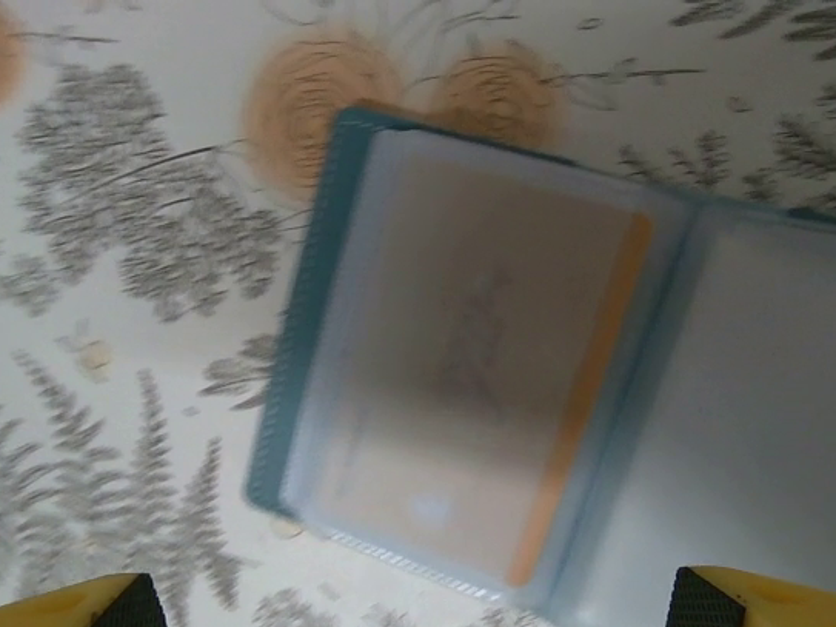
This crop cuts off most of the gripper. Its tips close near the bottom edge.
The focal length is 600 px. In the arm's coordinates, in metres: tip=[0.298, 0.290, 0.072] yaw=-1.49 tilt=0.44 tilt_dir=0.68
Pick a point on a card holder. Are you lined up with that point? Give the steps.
Card holder: pixel (528, 401)
Where the gripper would land: (466, 507)
Offset right in the image ~ 0.014 m
Offset up in the image ~ 0.025 m
Image right, in the arm's axes = (cos(yaw), sin(yaw)) = (cos(-1.49), sin(-1.49)) = (0.081, -0.997)
Image up, in the arm's axes = (-sin(yaw), cos(yaw)) = (0.997, 0.081)
Move = offset right * image right + offset up * image up = 0.014 * (0.081, -0.997) + 0.025 * (0.997, 0.081) = (0.026, -0.012) m
Goal = tip + move = (0.298, 0.290) + (0.026, -0.012) = (0.324, 0.278) m
Length of the move = sqrt(0.026**2 + (-0.012)**2) = 0.029 m
Lined up (within 0.02 m)? 0.029 >= 0.02, so no
